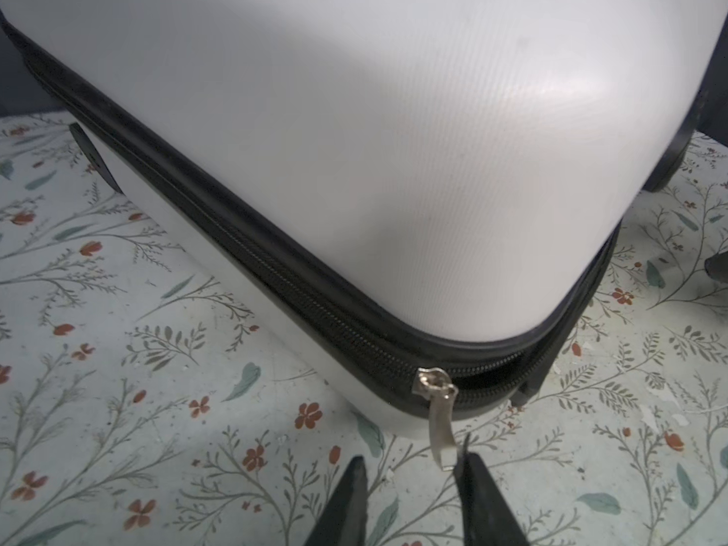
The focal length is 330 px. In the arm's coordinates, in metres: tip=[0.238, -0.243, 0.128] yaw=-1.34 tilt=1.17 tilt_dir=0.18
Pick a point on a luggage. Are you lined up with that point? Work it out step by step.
Luggage: pixel (391, 154)
Spot straight below the gripper: (388, 530)
Gap right in the image: about -0.011 m
Gap up in the image: about 0.047 m
Image right, in the arm's axes = (cos(yaw), sin(yaw)) = (cos(-1.34), sin(-1.34)) = (0.229, -0.973)
Image up, in the arm's axes = (-sin(yaw), cos(yaw)) = (0.973, 0.229)
Move = gap right * image right + gap up * image up = -0.011 * (0.229, -0.973) + 0.047 * (0.973, 0.229) = (0.043, 0.021) m
Goal = tip + move = (0.238, -0.243) + (0.043, 0.021) = (0.281, -0.222) m
Distance to move = sqrt(0.043^2 + 0.021^2) = 0.048 m
Lined up (within 0.02 m)? 0.048 >= 0.02, so no
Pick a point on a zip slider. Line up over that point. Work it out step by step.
Zip slider: pixel (434, 387)
Spot straight below the gripper: (388, 530)
Gap right in the image: about 0.008 m
Gap up in the image: about 0.026 m
Image right, in the arm's axes = (cos(yaw), sin(yaw)) = (cos(-1.34), sin(-1.34)) = (0.229, -0.973)
Image up, in the arm's axes = (-sin(yaw), cos(yaw)) = (0.973, 0.229)
Move = gap right * image right + gap up * image up = 0.008 * (0.229, -0.973) + 0.026 * (0.973, 0.229) = (0.027, -0.002) m
Goal = tip + move = (0.238, -0.243) + (0.027, -0.002) = (0.265, -0.245) m
Distance to move = sqrt(0.027^2 + (-0.002)^2) = 0.027 m
Lined up before moving (within 0.02 m)? 0.027 >= 0.02, so no
